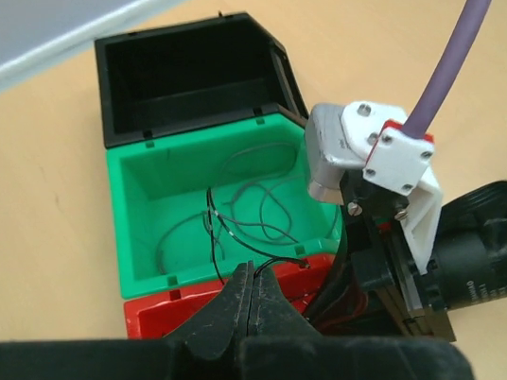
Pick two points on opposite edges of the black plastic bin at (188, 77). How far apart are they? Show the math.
Physical span: about 18.3 cm
Edges: (99, 90), (290, 65)
Apparent span = sqrt((290 - 99)^2 + (90 - 65)^2) = 193 px
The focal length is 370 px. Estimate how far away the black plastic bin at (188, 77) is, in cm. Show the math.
Distance from the camera = focal length * physical span / apparent span = 370 * 18.3 / 193 = 35.1 cm
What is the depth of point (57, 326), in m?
0.313
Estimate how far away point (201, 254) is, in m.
0.332
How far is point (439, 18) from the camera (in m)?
0.451
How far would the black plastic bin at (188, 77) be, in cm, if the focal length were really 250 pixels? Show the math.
Distance from the camera = focal length * physical span / apparent span = 250 * 18.3 / 193 = 23.7 cm
